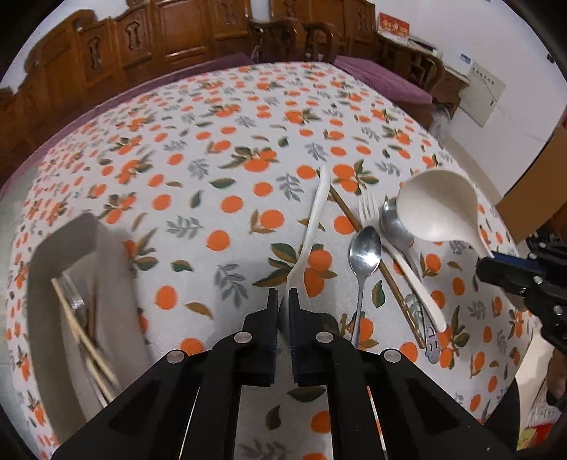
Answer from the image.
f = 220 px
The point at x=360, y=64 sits thirty-one inches from the camera.
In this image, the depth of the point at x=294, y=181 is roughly nine inches.
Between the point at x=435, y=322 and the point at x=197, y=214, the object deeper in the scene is the point at x=197, y=214.
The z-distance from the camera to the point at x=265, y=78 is fifteen inches.
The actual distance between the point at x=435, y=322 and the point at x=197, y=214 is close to ten inches.
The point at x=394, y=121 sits twelve inches from the camera.
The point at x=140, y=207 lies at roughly eight inches from the camera.
